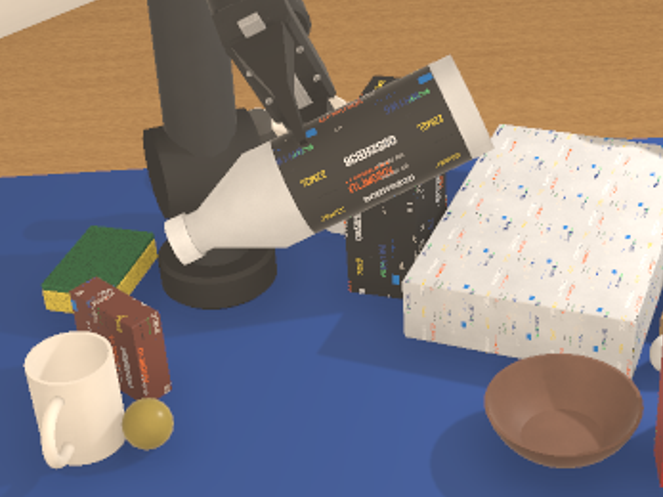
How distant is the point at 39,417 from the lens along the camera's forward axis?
1034mm

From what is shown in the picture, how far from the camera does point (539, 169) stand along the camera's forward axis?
1.260 m

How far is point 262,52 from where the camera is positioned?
82.3cm

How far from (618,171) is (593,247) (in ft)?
0.445

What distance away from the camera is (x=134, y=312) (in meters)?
1.070

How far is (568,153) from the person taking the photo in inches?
50.42

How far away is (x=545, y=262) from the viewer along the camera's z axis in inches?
44.40

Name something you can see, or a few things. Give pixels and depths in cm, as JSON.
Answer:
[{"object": "ball", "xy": [148, 423], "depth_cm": 103.0}]

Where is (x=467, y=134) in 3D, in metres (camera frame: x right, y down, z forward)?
(0.082, -0.069, 0.795)

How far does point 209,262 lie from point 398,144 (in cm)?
43.9

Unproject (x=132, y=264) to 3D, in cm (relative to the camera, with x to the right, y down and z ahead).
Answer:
(-18.2, 1.5, 122.9)

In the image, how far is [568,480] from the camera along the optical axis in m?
0.991

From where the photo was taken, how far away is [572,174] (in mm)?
1247
